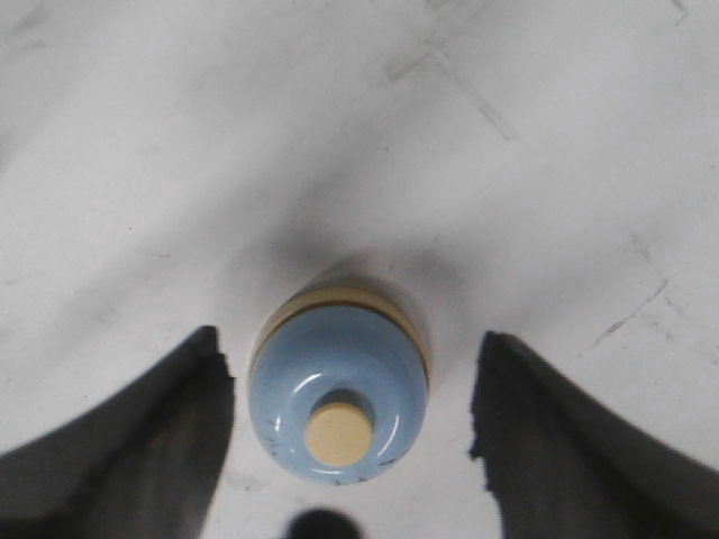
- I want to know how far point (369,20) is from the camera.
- 174mm
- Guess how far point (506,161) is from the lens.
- 185mm
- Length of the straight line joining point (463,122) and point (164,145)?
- 98mm
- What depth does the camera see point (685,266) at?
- 194mm
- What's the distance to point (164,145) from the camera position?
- 179mm
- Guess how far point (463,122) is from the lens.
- 182mm
